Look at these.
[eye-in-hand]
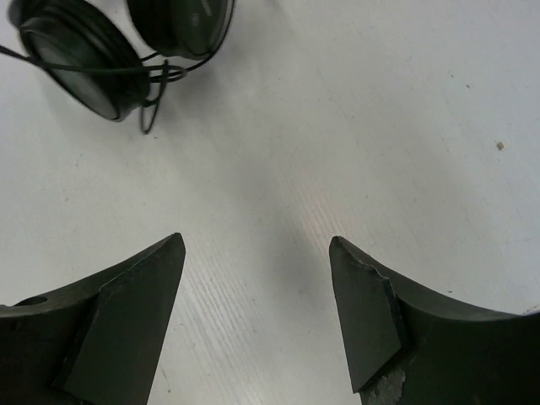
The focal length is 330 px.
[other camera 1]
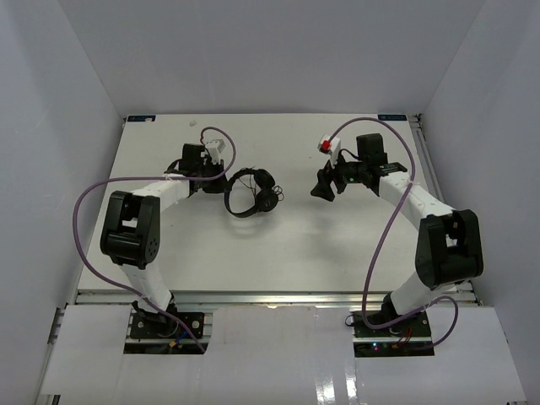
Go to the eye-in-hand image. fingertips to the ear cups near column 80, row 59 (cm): 15
